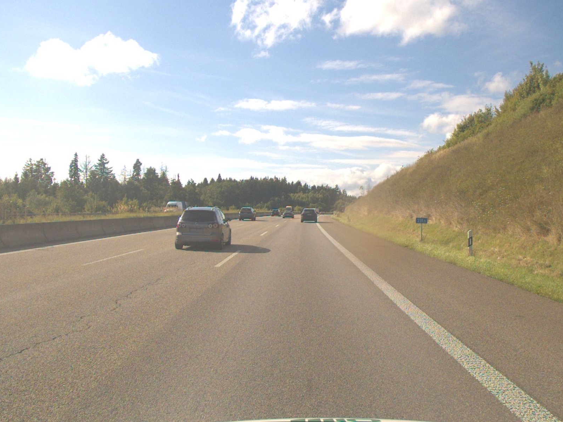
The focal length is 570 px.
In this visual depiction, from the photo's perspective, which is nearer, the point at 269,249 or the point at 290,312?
the point at 290,312

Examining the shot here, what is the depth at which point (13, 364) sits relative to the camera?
5843mm

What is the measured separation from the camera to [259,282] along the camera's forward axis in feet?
38.9

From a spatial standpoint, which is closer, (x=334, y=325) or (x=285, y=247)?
(x=334, y=325)

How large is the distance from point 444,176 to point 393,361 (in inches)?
1767

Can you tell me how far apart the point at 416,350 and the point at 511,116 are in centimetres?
5382

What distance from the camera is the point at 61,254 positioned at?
18624 millimetres

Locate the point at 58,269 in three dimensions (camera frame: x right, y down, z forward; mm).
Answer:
(-5477, 1370, 14215)

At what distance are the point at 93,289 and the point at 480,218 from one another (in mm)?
19967

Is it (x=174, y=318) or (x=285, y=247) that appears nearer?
(x=174, y=318)

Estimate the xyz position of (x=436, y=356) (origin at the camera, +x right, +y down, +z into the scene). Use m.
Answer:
(1.63, 1.46, 5.91)

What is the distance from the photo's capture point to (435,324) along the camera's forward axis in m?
7.61

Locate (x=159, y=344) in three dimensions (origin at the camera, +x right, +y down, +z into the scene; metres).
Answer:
(-1.38, 1.45, 6.54)

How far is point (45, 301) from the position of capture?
9451mm

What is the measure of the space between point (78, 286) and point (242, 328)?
514 centimetres

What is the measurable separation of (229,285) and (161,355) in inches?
212

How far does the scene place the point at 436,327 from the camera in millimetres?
7471

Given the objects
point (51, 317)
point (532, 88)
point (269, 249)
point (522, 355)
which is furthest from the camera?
point (532, 88)

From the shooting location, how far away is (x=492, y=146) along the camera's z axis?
4708 centimetres

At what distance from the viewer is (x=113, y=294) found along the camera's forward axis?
10184 mm

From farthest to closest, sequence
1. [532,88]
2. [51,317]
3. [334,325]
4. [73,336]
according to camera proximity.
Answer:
[532,88] > [51,317] > [334,325] > [73,336]

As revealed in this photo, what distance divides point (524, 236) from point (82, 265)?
15436 millimetres

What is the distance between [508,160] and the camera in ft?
121
